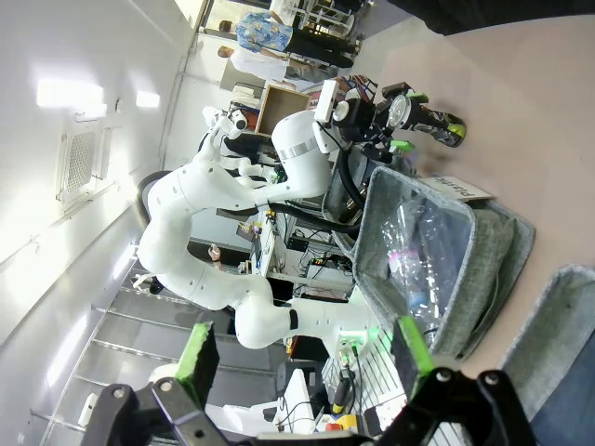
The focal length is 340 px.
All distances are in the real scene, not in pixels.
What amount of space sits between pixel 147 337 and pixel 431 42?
411.7cm

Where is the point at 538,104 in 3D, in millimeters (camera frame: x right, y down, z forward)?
(330, -171, 348)

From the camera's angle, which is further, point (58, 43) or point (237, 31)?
point (237, 31)

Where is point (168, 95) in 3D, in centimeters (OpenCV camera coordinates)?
(-195.3, -205.4, 458.0)

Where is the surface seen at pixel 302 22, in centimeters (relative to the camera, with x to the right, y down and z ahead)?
(7.3, -252.5, 354.8)

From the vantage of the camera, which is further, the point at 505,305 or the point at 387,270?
the point at 387,270

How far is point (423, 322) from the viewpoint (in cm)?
50.5

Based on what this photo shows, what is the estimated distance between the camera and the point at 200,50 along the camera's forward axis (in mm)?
4902

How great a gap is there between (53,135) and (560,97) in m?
2.83

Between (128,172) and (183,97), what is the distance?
1.97 m

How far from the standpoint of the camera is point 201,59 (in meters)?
4.96

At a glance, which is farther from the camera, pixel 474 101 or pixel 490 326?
pixel 474 101

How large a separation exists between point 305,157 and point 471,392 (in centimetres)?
60.2

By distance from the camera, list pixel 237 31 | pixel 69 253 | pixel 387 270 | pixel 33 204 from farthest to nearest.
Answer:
1. pixel 237 31
2. pixel 69 253
3. pixel 33 204
4. pixel 387 270

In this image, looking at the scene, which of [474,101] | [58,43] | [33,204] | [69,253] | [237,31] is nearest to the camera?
[474,101]

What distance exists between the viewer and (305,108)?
2345mm

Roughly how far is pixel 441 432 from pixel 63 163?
9.674ft

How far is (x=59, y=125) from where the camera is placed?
2.05 meters

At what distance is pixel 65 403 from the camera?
97.95 inches

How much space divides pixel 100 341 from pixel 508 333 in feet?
13.48

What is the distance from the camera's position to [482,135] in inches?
18.28

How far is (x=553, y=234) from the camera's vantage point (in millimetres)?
313

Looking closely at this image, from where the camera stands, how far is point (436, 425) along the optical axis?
9.0 centimetres
